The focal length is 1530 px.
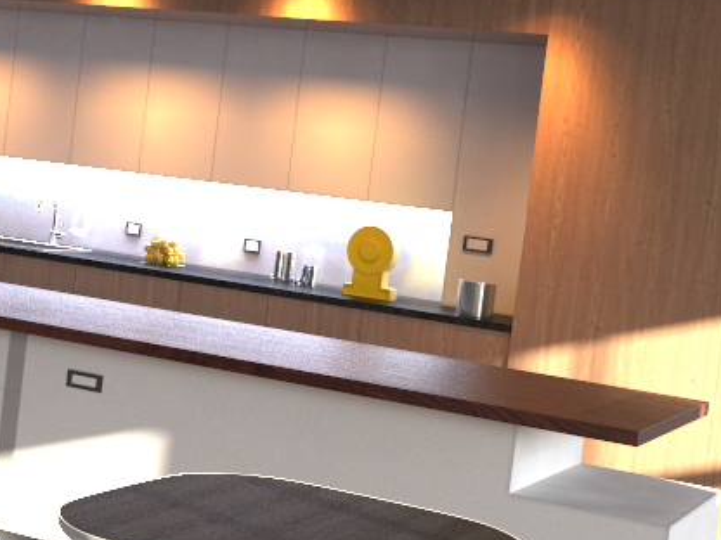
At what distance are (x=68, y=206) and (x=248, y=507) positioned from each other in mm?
6420

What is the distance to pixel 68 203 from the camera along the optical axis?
30.6ft

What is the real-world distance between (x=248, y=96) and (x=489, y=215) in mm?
1571

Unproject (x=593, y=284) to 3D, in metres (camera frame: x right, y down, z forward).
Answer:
(1.08, 0.07, 7.23)

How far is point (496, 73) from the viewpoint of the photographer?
7991 mm

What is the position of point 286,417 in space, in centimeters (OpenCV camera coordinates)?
(-27, 53, 553)

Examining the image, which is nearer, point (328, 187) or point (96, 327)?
point (96, 327)

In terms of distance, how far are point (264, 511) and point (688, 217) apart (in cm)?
431

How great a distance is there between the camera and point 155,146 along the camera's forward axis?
8.81m

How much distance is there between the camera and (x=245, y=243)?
348 inches

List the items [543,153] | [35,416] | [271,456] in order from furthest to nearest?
[543,153], [35,416], [271,456]

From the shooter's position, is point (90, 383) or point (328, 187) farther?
point (328, 187)

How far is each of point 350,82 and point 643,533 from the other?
3913mm

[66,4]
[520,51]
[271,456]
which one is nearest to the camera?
[271,456]

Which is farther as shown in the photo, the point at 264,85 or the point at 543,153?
the point at 264,85

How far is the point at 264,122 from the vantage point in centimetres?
853

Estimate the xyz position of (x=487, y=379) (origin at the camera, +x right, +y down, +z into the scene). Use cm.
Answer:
(47, 41, 578)

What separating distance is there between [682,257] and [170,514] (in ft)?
14.7

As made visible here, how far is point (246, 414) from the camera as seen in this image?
5589 mm

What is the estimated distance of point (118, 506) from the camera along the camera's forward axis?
3029 millimetres

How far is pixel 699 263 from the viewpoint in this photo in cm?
704

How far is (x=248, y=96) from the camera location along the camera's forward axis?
857cm

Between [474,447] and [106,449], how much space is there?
58.1 inches
